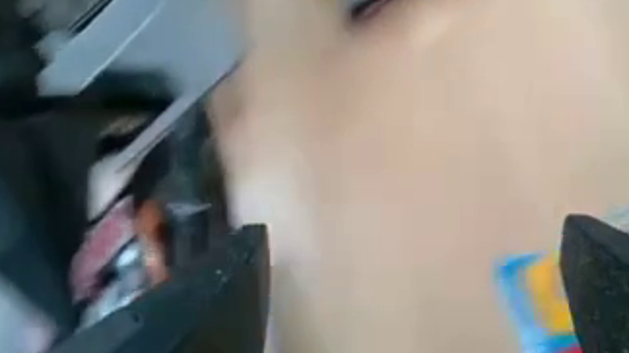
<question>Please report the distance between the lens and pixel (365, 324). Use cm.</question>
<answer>32.2 cm</answer>
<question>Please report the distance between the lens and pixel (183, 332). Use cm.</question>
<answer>7.0 cm</answer>
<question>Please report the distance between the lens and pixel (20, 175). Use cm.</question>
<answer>21.4 cm</answer>
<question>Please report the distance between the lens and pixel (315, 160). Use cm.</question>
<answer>39.8 cm</answer>
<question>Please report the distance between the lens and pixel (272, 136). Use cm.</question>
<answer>43.4 cm</answer>
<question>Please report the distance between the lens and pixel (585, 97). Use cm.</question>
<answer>29.1 cm</answer>
